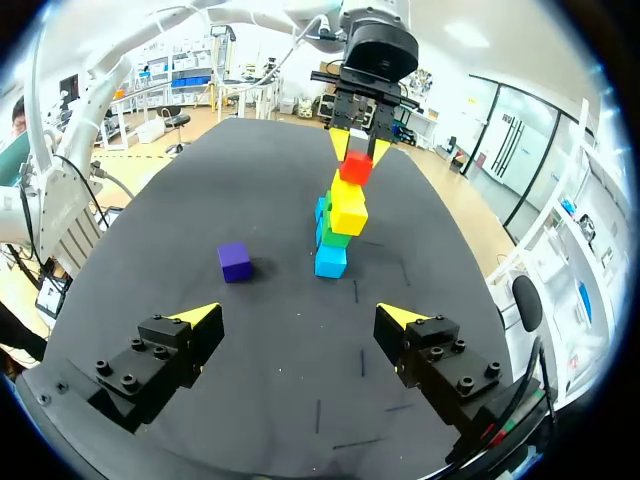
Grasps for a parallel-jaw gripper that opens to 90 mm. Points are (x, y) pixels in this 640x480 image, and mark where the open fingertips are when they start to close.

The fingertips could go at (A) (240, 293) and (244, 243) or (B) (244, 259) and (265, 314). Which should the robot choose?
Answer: A

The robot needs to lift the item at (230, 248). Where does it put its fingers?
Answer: [[212, 271], [256, 261]]

